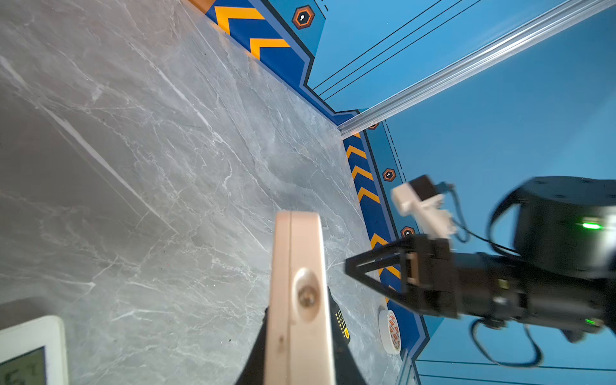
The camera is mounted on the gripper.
1. How far off is point (526,86) from whoever took this picture?
Around 58.9 cm.
2. Estimate the distance between the camera and point (134,305).
That's 17.3 cm.
3. Say which is nearer to the lens: point (164,367) or point (383,168).
Point (164,367), by the look of it.
4. Depth reading at point (96,371)?
Its depth is about 14.6 cm.
